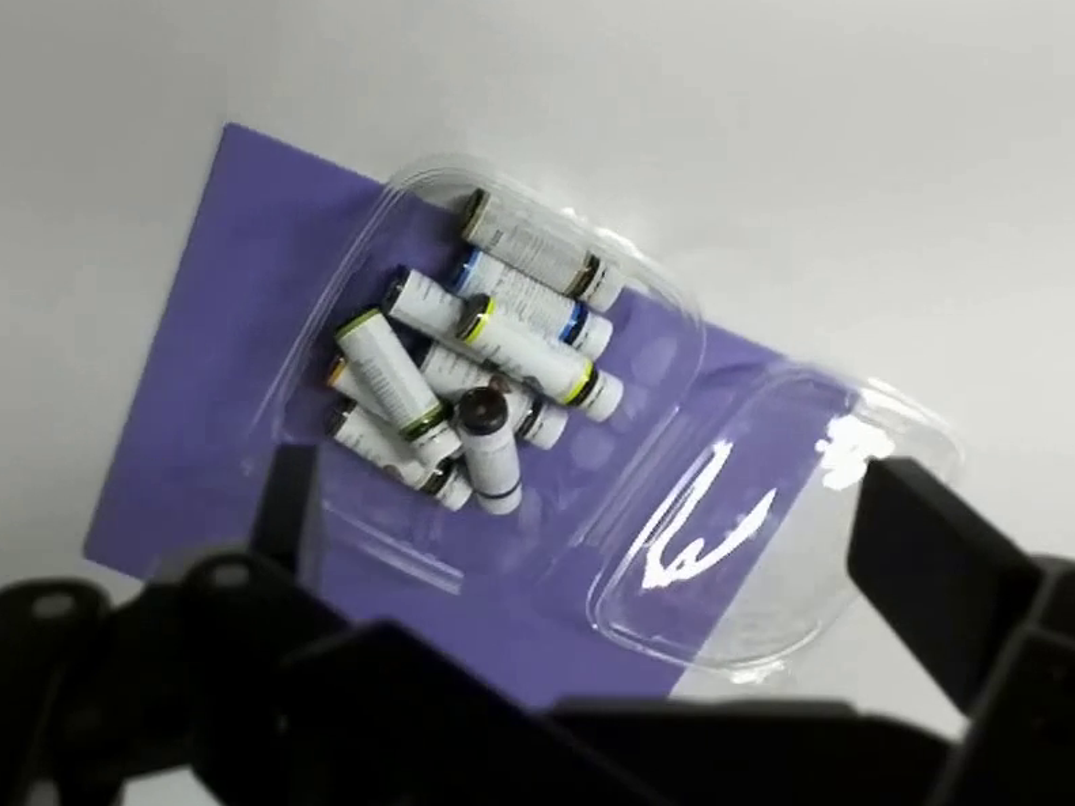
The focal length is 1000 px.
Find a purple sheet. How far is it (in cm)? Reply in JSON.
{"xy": [283, 209], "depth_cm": 47.1}
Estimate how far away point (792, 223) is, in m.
0.456
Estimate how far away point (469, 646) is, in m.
0.560
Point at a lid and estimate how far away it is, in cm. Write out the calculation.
Pixel: (723, 587)
Edge pixels: (653, 654), (881, 385)
Apparent size = sqrt((881 - 653)**2 + (654 - 385)**2) = 353 px
Physical size ~ 18.8 cm
Distance from the camera = focal length * physical size / apparent size = 1000 * 18.8 / 353 = 53.3 cm
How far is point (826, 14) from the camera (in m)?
0.422
